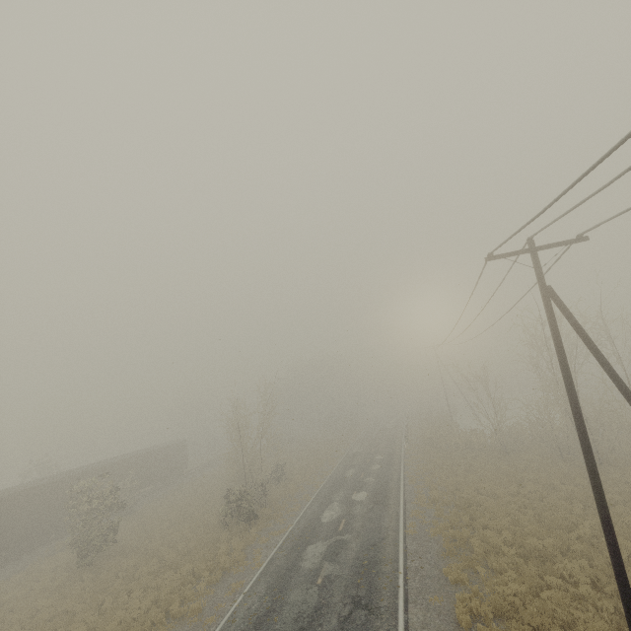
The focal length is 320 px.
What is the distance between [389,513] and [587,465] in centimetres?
1411

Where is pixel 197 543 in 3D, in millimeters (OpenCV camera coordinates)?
(-7854, 15215, 21031)

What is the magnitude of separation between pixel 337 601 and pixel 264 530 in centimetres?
1042

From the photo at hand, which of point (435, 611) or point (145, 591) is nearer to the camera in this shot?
point (435, 611)

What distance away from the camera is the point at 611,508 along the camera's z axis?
16391 mm

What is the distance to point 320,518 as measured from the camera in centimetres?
2138

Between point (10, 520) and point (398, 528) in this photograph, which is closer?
point (398, 528)

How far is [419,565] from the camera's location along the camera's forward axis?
14617 mm

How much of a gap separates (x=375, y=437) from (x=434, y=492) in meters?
26.7

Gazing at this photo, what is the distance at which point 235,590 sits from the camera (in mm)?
15367

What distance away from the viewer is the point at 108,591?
17.2m

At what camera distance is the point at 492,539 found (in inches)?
594

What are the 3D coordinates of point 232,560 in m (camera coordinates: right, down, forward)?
(-4.67, 13.75, 17.70)

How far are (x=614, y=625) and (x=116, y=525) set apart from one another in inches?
1011

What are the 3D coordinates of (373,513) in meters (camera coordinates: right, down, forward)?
(3.77, 12.92, 20.62)

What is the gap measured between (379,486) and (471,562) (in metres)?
12.5

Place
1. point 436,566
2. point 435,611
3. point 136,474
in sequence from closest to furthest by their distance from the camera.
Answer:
point 435,611 < point 436,566 < point 136,474

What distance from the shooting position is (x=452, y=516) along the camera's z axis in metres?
18.2

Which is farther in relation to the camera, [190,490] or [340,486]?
[190,490]

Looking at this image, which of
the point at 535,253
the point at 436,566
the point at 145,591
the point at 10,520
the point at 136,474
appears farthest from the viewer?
the point at 136,474
